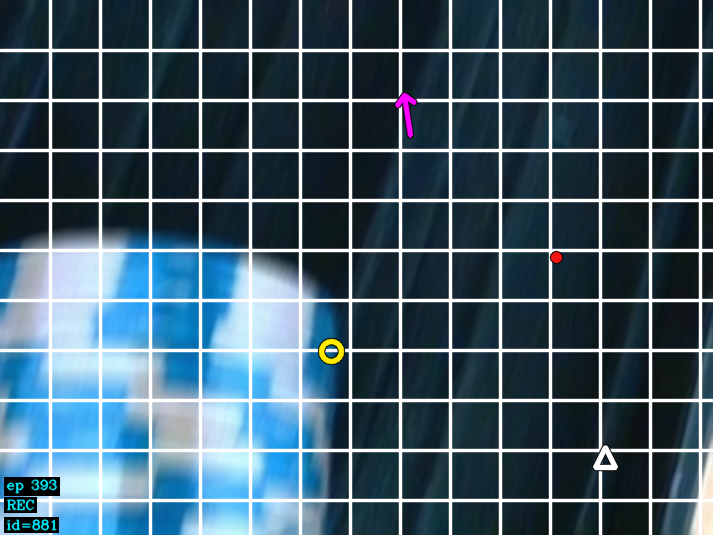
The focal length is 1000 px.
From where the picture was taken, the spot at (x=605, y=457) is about 0.138 m away.
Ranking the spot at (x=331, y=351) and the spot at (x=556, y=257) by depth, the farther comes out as the spot at (x=556, y=257).
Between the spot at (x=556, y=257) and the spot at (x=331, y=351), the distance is 0.058 m.
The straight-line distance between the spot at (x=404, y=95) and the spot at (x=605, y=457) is 0.057 m.
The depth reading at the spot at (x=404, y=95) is 0.131 m.
